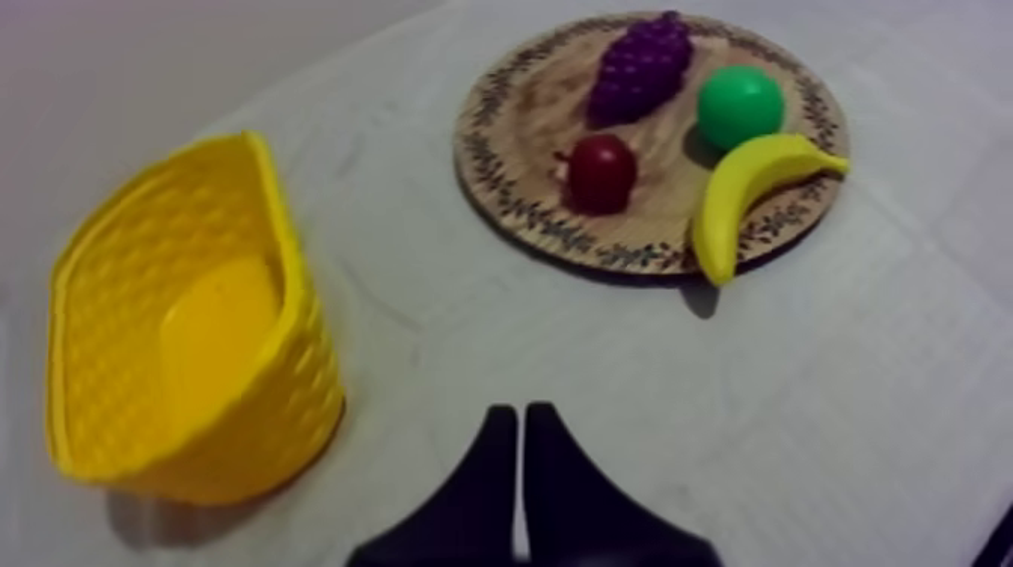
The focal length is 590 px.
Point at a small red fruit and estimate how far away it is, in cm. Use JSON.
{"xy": [603, 160], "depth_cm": 37.3}
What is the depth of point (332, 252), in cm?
43.4
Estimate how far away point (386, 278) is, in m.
0.408
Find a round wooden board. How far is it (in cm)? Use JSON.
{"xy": [522, 127], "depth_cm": 45.8}
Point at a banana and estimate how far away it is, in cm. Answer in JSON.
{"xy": [778, 159], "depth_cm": 35.3}
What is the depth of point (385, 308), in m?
0.393
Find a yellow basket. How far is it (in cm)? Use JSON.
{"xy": [234, 349], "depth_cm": 39.3}
